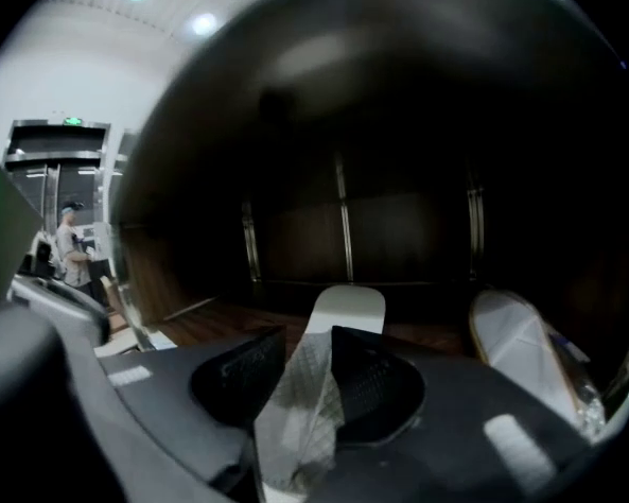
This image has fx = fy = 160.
The camera sees the spot at pixel (424, 227) at a depth of 37.1 cm.
The estimated depth of the spot at pixel (279, 256) from the camera is 54.8 cm.
Between the spot at pixel (314, 256) and the spot at pixel (263, 281), the distance is 23.3 cm.
For the spot at pixel (263, 281) versus the spot at pixel (419, 255), the deeper object is the spot at pixel (263, 281).
Measured from the camera, the spot at pixel (314, 256) is 49.7 cm away.
From the lens, the spot at pixel (351, 220) is about 43.6 cm away.
The spot at pixel (332, 261) lies at roughly 47.8 cm from the camera.
